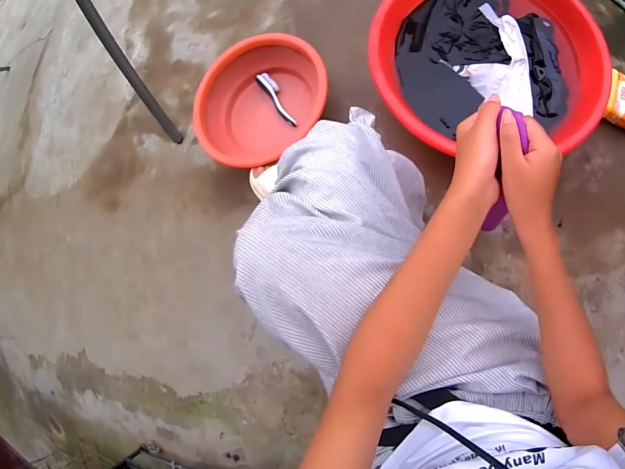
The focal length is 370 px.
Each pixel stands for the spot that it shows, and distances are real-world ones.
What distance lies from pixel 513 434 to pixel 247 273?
1.083 feet

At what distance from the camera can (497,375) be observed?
35.1 cm

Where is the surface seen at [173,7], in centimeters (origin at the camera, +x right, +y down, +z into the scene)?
(-58.4, -83.3, 117.1)

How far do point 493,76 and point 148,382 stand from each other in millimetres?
1386

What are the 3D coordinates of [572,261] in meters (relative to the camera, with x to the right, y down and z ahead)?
(0.623, 0.078, 0.746)

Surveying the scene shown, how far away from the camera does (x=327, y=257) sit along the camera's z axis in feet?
1.208

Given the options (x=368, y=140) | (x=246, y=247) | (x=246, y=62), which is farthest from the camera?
(x=246, y=62)

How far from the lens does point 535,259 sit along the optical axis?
1.011ft

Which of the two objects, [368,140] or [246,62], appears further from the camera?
[246,62]

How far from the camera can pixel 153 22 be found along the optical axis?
1.201 meters

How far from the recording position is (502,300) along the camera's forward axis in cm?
42.6

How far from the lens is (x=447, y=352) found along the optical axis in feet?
1.199

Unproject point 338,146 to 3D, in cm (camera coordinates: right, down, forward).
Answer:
(3.0, -11.0, 45.8)

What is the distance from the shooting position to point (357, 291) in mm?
367

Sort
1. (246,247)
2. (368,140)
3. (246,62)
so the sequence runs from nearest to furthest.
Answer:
(246,247), (368,140), (246,62)

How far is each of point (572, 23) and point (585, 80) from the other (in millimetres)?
162

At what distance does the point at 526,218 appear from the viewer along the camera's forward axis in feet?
0.991

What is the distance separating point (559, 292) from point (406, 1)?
0.783m

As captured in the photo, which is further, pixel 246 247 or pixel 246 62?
pixel 246 62

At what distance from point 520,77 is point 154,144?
1118mm

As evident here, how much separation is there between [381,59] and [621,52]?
2.529ft

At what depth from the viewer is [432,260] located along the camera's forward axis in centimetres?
32.1
